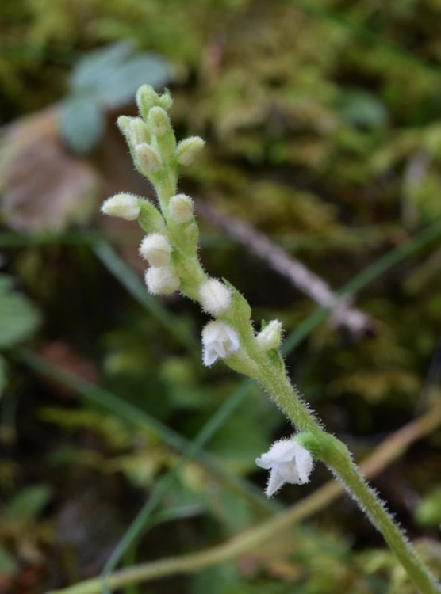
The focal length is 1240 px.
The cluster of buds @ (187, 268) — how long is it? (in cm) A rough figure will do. 4
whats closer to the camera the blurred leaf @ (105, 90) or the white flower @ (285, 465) white flower
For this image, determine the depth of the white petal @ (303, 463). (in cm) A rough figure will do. 11
